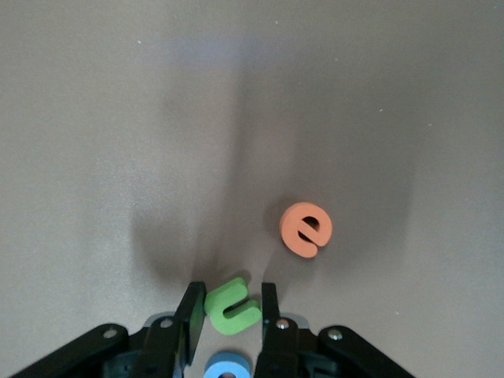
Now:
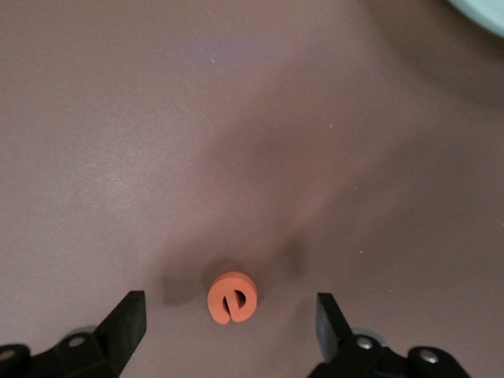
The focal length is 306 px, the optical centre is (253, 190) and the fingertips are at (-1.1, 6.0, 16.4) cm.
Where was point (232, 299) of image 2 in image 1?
[306, 228]
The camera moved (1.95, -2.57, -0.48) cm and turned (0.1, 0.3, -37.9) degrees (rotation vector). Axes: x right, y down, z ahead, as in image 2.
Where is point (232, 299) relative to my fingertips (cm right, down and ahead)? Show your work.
In image 1: (306, 228)
Lens distortion: small
Corrected for the turn = (306, 228) rotated by (-0.1, -0.3, 37.9) degrees = (270, 253)
Disparity in y = 253 − 299 = -46 px
Pixels from centre = 253 − 190 = 63 px
Depth = (focal length × move down − pixels from centre × move ahead) / disparity = (306 × (-2.57) − 63 × (-0.48)) / (-46) = (-786.42 − (-30.24)) / (-46) = -756.18 / (-46) = 16.4 cm
Right of the camera = (x − centre x) × depth / focal length = (232 − 253) × 16.4 / 306 = -1.1 cm
Down from the camera = (y − centre y) × depth / focal length = (299 − 190) × 16.4 / 306 = 5.8 cm
Offset = (right, down, depth) − fingertips = (-1.1, 5.8, 16.4) − (-1.1, 6.0, 16.4) = (0.0, -0.2, 0.0) cm
Between the fingers? yes
